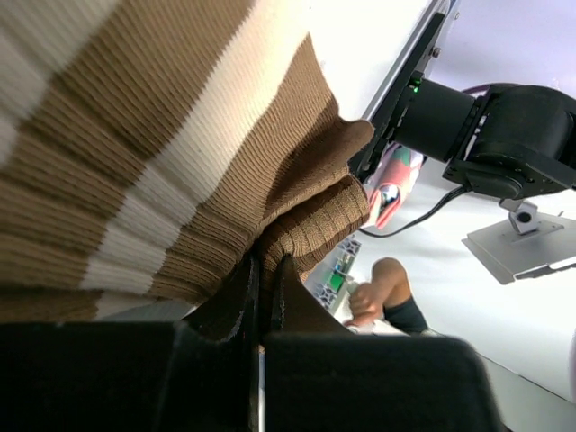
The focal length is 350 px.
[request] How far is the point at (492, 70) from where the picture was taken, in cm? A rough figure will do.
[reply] roughly 56 cm
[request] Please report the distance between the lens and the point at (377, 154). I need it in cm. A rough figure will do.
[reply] roughly 36 cm
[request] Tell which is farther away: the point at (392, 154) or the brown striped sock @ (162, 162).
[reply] the point at (392, 154)
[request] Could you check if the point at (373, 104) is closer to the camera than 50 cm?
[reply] yes
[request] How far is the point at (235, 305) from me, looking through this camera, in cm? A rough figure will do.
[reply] roughly 9 cm
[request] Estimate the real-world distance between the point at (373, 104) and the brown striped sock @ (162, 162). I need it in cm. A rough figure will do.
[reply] roughly 23 cm
